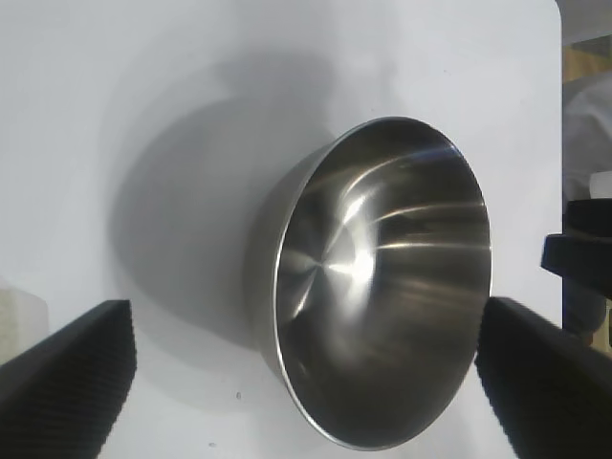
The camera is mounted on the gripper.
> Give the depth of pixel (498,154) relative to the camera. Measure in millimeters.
577 millimeters
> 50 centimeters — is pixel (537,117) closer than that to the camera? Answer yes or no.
no
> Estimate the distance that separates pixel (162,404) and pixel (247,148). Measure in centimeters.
19.0 centimeters
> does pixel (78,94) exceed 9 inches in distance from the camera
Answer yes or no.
yes
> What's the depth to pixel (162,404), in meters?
0.333 meters
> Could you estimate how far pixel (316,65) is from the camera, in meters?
0.419 meters
